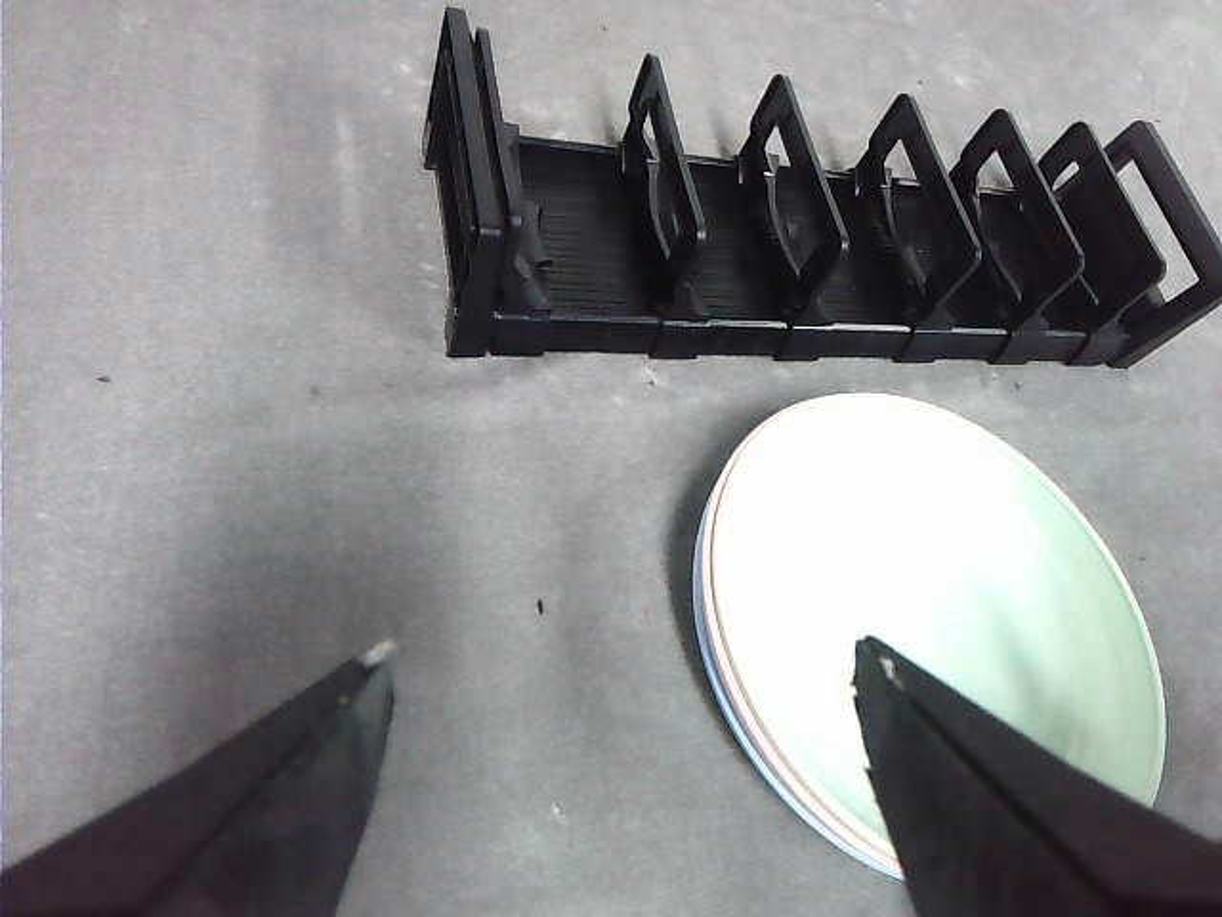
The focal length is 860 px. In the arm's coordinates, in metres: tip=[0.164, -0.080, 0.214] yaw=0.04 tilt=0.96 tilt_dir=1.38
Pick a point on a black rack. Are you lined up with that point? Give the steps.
Black rack: at (638, 247)
Where the gripper would land if lowered vertically: (448, 864)
Gap right in the image ~ 0.060 m
Gap up in the image ~ 0.271 m
Image right, in the arm's axes = (cos(yaw), sin(yaw)) = (cos(0.04), sin(0.04)) = (0.999, 0.040)
Image up, in the arm's axes = (-sin(yaw), cos(yaw)) = (-0.040, 0.999)
Move = gap right * image right + gap up * image up = 0.060 * (0.999, 0.040) + 0.271 * (-0.040, 0.999) = (0.049, 0.273) m
New position = tip + move = (0.164, -0.080) + (0.049, 0.273) = (0.213, 0.193) m
Distance to move = sqrt(0.049**2 + 0.273**2) = 0.277 m
Lined up (within 0.02 m)? 0.277 >= 0.02, so no
